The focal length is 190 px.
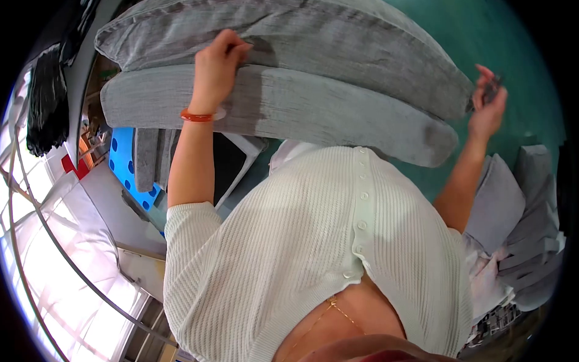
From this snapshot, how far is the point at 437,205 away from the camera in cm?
30.3

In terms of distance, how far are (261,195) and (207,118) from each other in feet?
0.44

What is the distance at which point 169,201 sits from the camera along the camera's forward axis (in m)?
0.27

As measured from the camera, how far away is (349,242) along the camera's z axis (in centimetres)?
17.9

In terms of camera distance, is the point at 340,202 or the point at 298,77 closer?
the point at 340,202

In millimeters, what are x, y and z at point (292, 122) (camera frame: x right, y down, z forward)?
(5, -101, 316)

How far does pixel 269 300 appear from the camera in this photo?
140 millimetres

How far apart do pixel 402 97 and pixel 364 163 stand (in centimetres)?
17.7

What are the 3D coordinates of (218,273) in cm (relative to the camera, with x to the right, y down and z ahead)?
(-7.0, 9.0, 16.0)

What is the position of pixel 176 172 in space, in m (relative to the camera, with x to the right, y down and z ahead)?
(-0.178, -0.016, 0.257)

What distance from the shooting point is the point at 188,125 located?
0.24 m

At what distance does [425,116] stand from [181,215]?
0.48 m

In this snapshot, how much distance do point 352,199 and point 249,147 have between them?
964 millimetres

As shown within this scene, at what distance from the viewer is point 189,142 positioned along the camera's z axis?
0.24 m

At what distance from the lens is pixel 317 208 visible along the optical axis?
20.4 centimetres

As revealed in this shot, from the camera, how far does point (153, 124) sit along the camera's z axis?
29.3 cm

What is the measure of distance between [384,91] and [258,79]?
23.0cm

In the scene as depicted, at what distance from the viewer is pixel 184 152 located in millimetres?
247

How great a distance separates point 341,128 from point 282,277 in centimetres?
26.9
